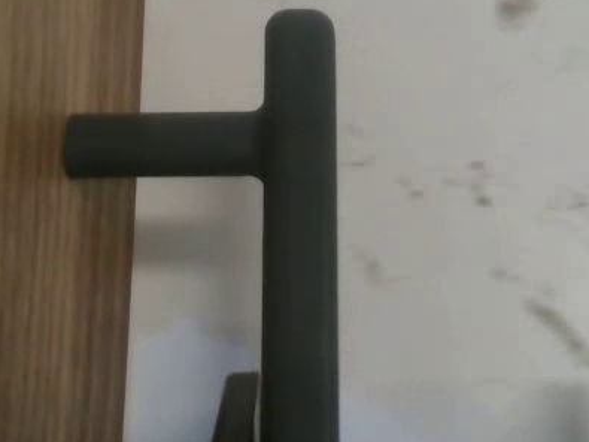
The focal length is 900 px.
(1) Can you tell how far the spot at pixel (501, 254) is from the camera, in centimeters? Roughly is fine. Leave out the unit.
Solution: 24
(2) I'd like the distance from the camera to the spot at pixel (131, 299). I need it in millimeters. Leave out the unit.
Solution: 246
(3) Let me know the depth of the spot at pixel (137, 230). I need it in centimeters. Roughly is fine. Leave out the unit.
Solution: 25
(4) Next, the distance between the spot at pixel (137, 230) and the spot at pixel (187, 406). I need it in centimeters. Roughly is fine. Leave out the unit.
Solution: 5
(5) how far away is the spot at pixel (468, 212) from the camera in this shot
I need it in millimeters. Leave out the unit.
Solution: 242
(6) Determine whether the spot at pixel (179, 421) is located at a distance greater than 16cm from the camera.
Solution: yep
